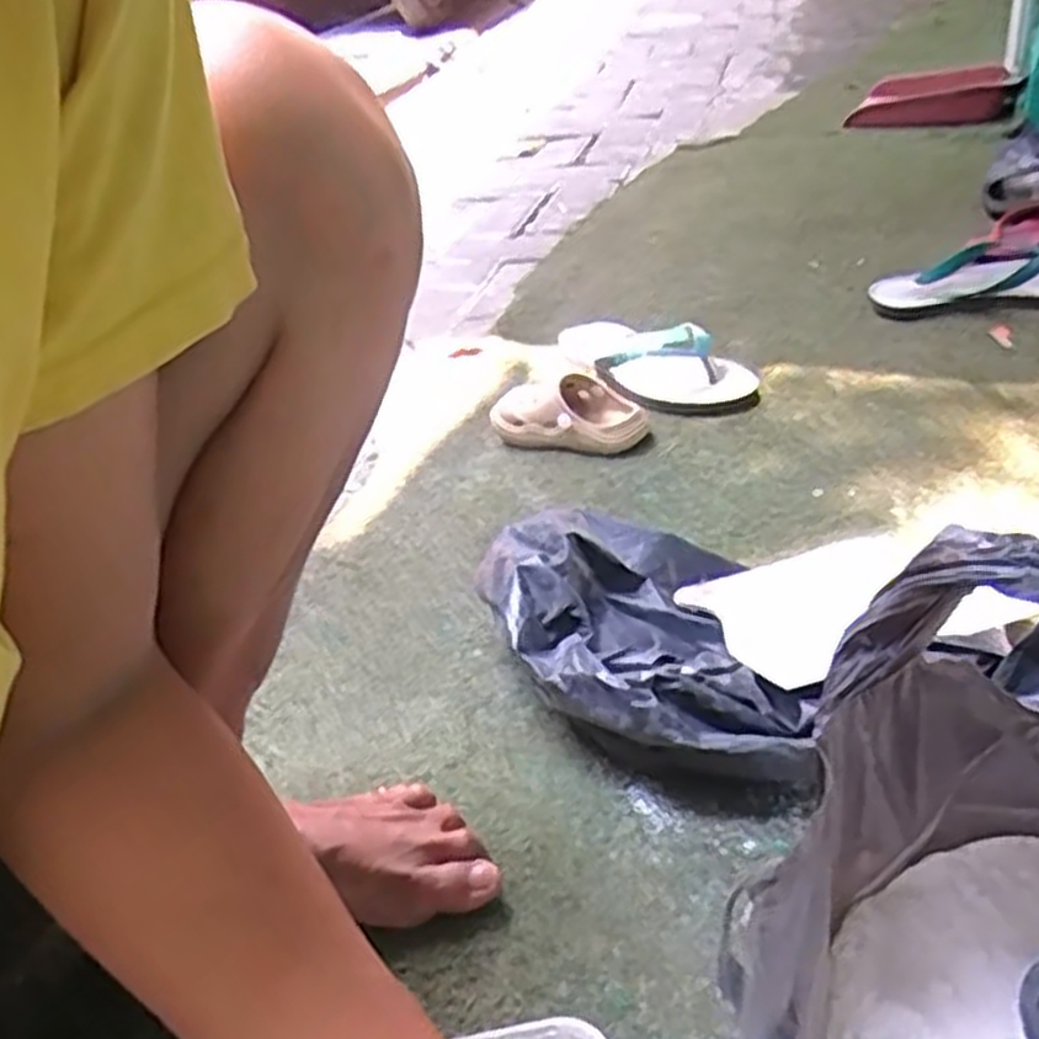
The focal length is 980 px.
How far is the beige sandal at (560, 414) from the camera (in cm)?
92.7
